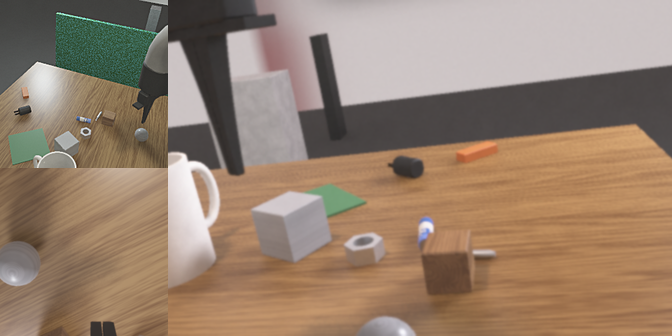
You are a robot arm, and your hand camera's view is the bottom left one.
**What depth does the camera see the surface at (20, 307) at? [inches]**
Its depth is about 11.1 in.

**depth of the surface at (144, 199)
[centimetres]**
The depth is 23.6 cm.

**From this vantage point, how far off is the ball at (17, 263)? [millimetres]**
217 mm or so.

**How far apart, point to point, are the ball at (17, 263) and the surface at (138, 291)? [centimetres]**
roughly 13.5 cm

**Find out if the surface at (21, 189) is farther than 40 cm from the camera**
No

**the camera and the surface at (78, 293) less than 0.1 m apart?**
No

